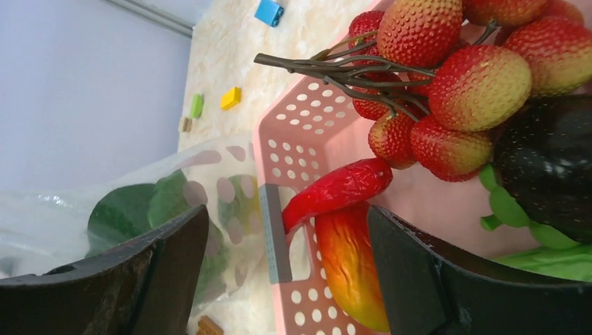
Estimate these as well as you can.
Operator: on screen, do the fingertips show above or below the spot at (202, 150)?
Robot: below
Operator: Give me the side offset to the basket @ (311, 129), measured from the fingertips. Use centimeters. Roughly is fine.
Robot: 2 to the right
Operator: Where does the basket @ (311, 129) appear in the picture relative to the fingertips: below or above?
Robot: above
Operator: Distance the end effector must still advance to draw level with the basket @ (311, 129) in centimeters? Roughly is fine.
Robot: 14
